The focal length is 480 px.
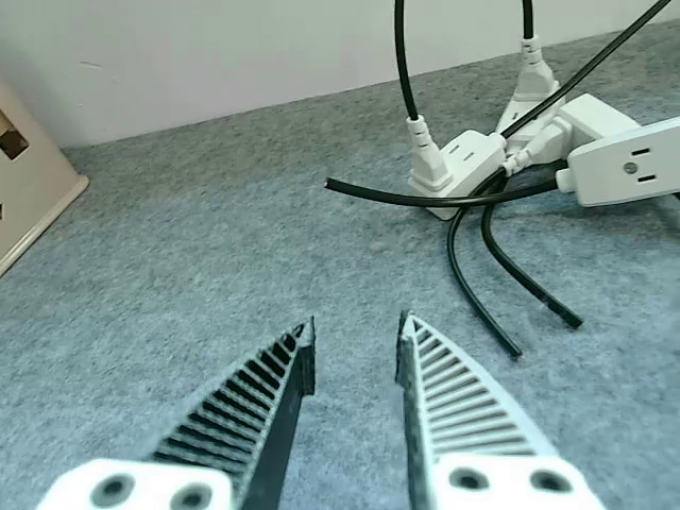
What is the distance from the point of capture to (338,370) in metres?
0.215

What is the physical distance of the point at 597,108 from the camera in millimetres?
240

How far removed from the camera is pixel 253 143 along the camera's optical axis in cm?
40.4

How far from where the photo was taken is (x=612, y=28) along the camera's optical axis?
0.354 m

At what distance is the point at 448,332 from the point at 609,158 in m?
0.105

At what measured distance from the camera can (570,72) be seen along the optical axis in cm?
33.2

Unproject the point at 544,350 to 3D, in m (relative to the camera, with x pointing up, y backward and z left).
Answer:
(-0.037, -0.189, -0.080)

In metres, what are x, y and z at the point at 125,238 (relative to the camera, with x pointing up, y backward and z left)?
(0.014, -0.357, 0.160)

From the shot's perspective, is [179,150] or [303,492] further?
[179,150]

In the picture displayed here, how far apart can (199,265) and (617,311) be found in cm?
23.1

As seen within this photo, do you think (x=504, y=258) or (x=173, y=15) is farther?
(x=173, y=15)

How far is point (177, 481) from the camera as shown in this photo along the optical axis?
71mm

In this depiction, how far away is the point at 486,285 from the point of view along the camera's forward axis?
221 millimetres

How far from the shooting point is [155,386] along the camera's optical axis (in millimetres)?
242

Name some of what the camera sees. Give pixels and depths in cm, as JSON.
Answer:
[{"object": "white plug", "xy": [428, 163], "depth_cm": 25.2}]

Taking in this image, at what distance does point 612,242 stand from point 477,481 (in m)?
0.177

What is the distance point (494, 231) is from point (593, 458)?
0.116m

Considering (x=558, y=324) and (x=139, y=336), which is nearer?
(x=558, y=324)
